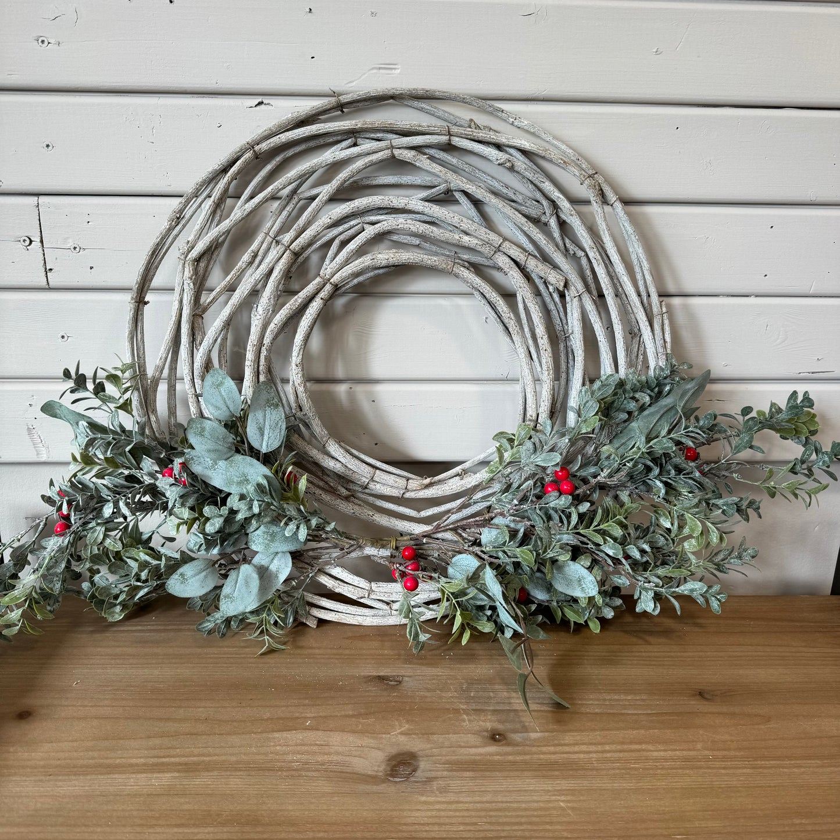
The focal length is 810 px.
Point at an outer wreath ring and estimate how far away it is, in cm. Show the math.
Pixel: (425, 235)
Edge pixels: (127, 340), (631, 231)
Size in the image = sqrt((631 - 127)^2 + (340 - 231)^2) = 516 px
Physical size: about 48.3 cm
Depth = focal length * physical size / size in the image = 810 * 48.3 / 516 = 75.8 cm
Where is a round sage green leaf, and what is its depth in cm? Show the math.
Pixel: (232, 473)
Edge pixels: (184, 458), (279, 485)
Size in the image = sqrt((279 - 184)^2 + (485 - 458)^2) = 99 px
Physical size: about 8.4 cm
Depth = focal length * physical size / size in the image = 810 * 8.4 / 99 = 68.7 cm
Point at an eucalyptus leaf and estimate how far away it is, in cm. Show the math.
Pixel: (266, 419)
Edge pixels: (264, 382), (267, 451)
Size in the image = sqrt((267 - 264)^2 + (451 - 382)^2) = 69 px
Physical size: about 5.9 cm
Depth = focal length * physical size / size in the image = 810 * 5.9 / 69 = 69.3 cm
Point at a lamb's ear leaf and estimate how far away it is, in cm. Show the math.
Pixel: (661, 413)
Edge pixels: (615, 449), (711, 372)
Size in the image = sqrt((711 - 615)^2 + (449 - 372)^2) = 123 px
Physical size: about 11.0 cm
Depth = focal length * physical size / size in the image = 810 * 11.0 / 123 = 72.4 cm
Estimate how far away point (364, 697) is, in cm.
69.3
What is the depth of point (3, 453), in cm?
80.5
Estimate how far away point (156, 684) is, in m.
0.701
